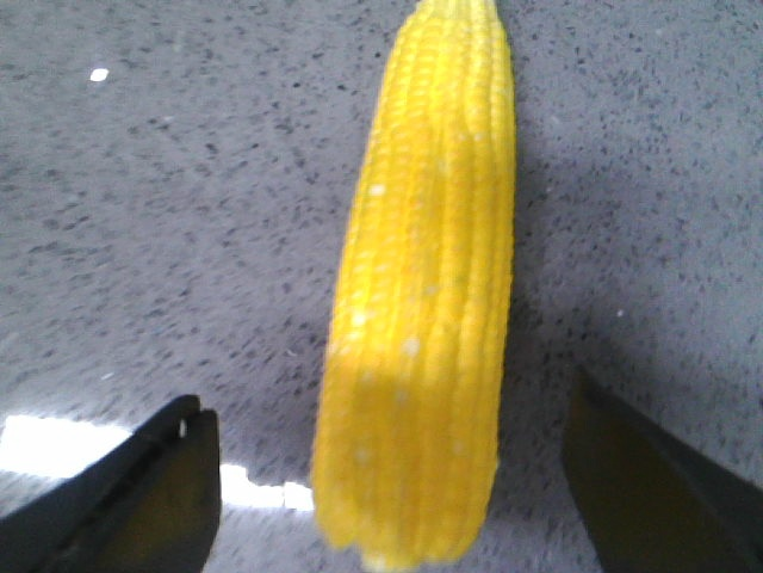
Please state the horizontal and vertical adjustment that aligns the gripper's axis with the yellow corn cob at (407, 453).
Right 0.4 cm, down 2.3 cm.
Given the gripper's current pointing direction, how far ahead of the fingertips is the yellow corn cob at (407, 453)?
Roughly 2.5 cm.
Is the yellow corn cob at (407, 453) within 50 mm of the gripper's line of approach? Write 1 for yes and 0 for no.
1
